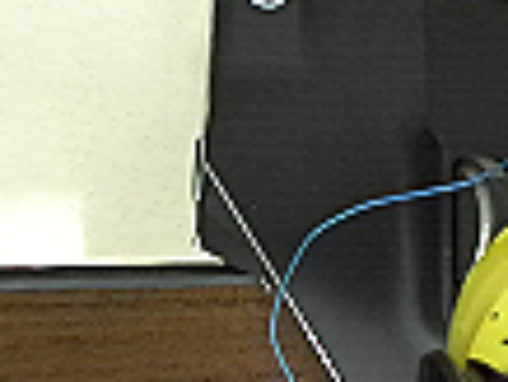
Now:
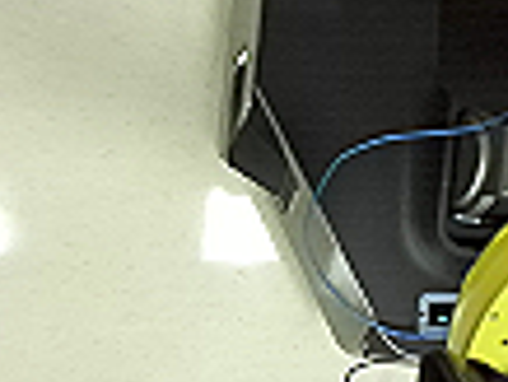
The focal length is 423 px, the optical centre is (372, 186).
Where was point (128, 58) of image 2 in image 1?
[120, 143]
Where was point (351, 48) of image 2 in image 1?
[318, 105]
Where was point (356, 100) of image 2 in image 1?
[328, 164]
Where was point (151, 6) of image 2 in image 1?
[140, 88]
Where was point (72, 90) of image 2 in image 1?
[67, 184]
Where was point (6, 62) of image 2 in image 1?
[5, 165]
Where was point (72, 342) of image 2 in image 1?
out of view
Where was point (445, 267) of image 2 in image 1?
hidden
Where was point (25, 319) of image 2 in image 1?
out of view
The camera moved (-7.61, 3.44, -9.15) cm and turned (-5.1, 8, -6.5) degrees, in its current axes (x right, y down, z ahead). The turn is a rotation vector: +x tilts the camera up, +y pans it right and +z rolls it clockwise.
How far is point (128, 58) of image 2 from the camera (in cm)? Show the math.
In image 1: (120, 143)
Lens distortion: small
With the camera's turn undone = (120, 143) rotated by (5.1, -8, 6.5) degrees = (37, 63)
Parallax in x = 37 - 128 = -91 px
Pixels from centre = 37 - 372 = -335 px
Depth = (focal length · move right - pixels from centre · move ahead) / parallax = (423 · (-7.61) - (-335) · (-9.15)) / (-91) = (-3219.03 - 3065.25) / (-91) = -6284.28 / (-91) = 69.1 cm
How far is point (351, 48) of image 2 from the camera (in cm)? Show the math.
In image 1: (318, 105)
Lens distortion: small
With the camera's turn undone = (318, 105) rotated by (5.1, -8, 6.5) degrees = (267, 53)
Parallax in x = 267 - 351 = -84 px
Pixels from centre = 267 - 372 = -105 px
Depth = (focal length · move right - pixels from centre · move ahead) / parallax = (423 · (-7.61) - (-105) · (-9.15)) / (-84) = (-3219.03 - 960.75) / (-84) = -4179.78 / (-84) = 49.8 cm
